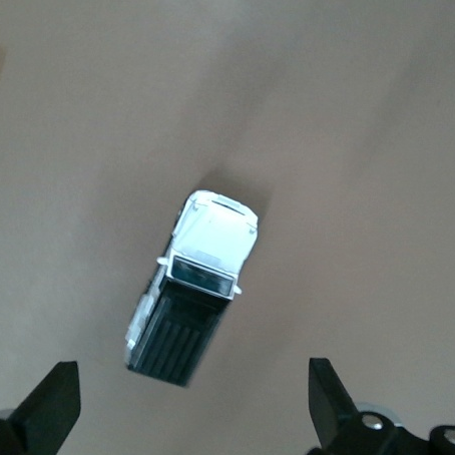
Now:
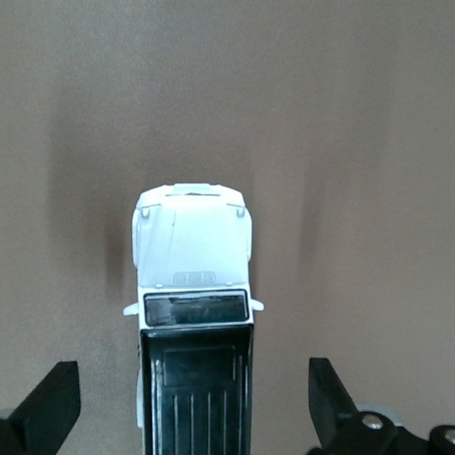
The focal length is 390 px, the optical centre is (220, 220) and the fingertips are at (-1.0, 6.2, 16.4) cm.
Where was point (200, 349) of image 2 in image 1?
[195, 302]
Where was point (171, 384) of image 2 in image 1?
[170, 314]
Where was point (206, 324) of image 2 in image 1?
[204, 289]
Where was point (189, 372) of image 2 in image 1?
[183, 312]
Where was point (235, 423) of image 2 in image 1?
[196, 351]
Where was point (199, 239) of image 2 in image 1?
[221, 236]
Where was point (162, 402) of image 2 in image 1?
[159, 321]
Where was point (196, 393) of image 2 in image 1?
[182, 325]
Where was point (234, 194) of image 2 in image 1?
[253, 217]
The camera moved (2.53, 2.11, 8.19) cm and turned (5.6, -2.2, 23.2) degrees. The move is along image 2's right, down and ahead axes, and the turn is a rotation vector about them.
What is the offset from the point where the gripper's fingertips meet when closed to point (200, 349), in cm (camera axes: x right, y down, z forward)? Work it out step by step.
In image 1: (195, 302)
Lens distortion: small
Corrected for the turn = (195, 302) rotated by (-5.6, 2.2, -23.2) degrees = (252, 342)
Disparity in x = 252 - 200 = 52 px
Pixels from centre = 252 - 220 = 32 px
Depth = (focal length * move right - pixels from centre * move ahead) / disparity = (390 * 2.53 - 32 * 8.19) / 52 = (986.7 - 262.08) / 52 = 724.62 / 52 = 13.9 cm
Right of the camera = (x - centre x) * depth / focal length = (200 - 220) * 13.9 / 390 = -0.7 cm
Down from the camera = (y - centre y) * depth / focal length = (349 - 220) * 13.9 / 390 = 4.6 cm
Offset = (right, down, depth) - fingertips = (-0.7, 4.6, 13.9) - (-1.0, 6.2, 16.4) = (0.3, -1.6, -2.5) cm
Would the fingertips close on that exact spot? no
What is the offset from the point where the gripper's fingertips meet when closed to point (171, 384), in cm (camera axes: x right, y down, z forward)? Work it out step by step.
In image 1: (170, 314)
Lens distortion: small
Corrected for the turn = (170, 314) rotated by (-5.6, 2.2, -23.2) degrees = (233, 364)
Disparity in x = 233 - 171 = 62 px
Pixels from centre = 233 - 220 = 13 px
Depth = (focal length * move right - pixels from centre * move ahead) / disparity = (390 * 2.53 - 13 * 8.19) / 62 = (986.7 - 106.47) / 62 = 880.23 / 62 = 14.2 cm
Right of the camera = (x - centre x) * depth / focal length = (171 - 220) * 14.2 / 390 = -1.8 cm
Down from the camera = (y - centre y) * depth / focal length = (384 - 220) * 14.2 / 390 = 6.0 cm
Offset = (right, down, depth) - fingertips = (-1.8, 6.0, 14.2) - (-1.0, 6.2, 16.4) = (-0.8, -0.2, -2.2) cm
Would the fingertips close on that exact spot? yes
